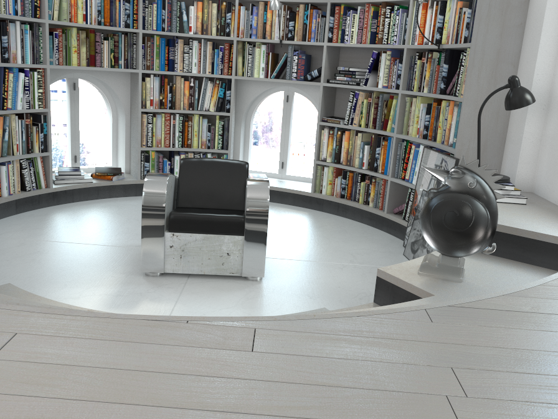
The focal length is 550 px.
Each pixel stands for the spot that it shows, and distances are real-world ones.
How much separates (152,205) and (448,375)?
2508 millimetres

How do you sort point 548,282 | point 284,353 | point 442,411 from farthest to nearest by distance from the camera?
point 548,282
point 284,353
point 442,411

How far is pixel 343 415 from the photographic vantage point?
3.93 feet

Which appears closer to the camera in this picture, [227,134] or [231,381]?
[231,381]

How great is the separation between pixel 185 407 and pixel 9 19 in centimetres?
447

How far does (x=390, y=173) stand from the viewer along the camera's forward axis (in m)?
4.97

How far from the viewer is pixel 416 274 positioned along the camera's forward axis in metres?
2.58

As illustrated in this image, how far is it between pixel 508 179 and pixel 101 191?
3.79 metres

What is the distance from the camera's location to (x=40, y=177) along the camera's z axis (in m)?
5.01

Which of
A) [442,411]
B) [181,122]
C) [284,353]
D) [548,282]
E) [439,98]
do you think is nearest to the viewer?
[442,411]

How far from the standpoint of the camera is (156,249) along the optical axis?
3598 mm

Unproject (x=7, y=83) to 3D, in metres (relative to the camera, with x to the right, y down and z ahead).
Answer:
(-2.23, -1.03, 4.49)

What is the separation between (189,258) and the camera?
11.9ft

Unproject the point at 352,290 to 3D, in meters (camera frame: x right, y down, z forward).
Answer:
(0.49, 0.54, 3.70)

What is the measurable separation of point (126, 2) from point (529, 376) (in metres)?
4.98

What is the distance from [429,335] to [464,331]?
0.40 feet

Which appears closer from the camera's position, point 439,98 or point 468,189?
point 468,189

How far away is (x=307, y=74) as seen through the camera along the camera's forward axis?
550cm

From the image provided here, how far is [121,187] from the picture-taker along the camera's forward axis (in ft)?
18.4

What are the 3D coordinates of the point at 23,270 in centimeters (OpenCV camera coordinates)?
(-167, 40, 360)

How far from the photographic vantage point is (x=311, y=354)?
1441 mm

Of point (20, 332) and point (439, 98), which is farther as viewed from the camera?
point (439, 98)

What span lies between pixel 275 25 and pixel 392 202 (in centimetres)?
211
